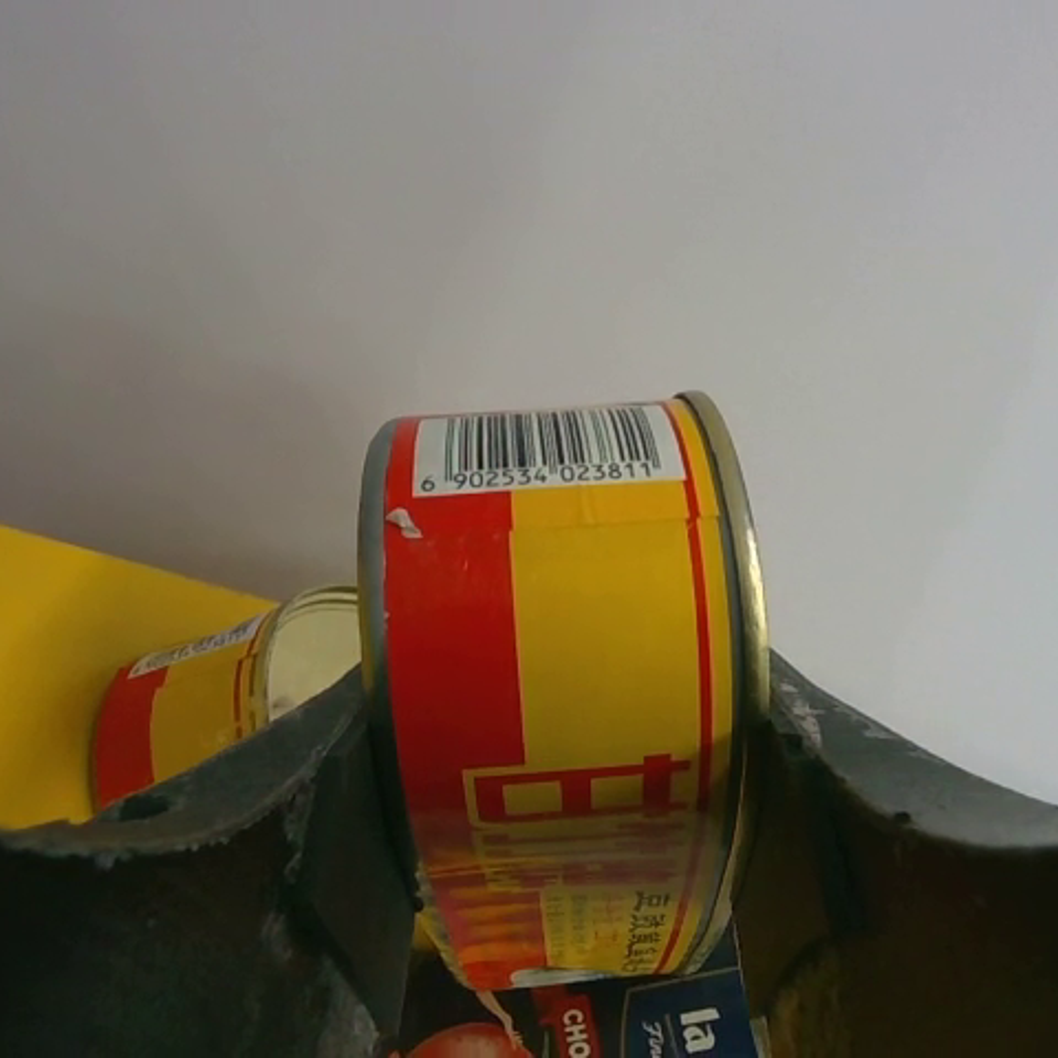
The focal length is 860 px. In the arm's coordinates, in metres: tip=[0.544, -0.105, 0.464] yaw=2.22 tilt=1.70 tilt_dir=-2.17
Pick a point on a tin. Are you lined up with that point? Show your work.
Tin: at (560, 589)
Where the gripper would land if it went straight down: (124, 782)
Error right in the image ≈ -0.032 m (measured parallel to the ground, though from here the point appears right of the landing spot)
Error up in the image ≈ -0.036 m (measured parallel to the ground, though from here the point appears above the landing spot)
Image right, in the arm's axes = (cos(yaw), sin(yaw)) = (cos(2.22), sin(2.22)) = (-0.605, 0.797)
Image up, in the arm's axes = (-sin(yaw), cos(yaw)) = (-0.797, -0.605)
Move = error right × image right + error up × image up = -0.032 × (-0.605, 0.797) + (-0.036) × (-0.797, -0.605) = (0.048, -0.004) m
New position = tip + move = (0.544, -0.105) + (0.048, -0.004) = (0.592, -0.109) m
Distance to move = √(0.048² + (-0.004)²) = 0.048 m
Lined up (within 0.02 m)? 0.048 ≥ 0.02, so no
